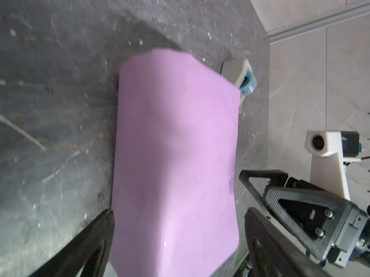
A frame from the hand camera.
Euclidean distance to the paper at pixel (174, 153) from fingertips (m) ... 0.047
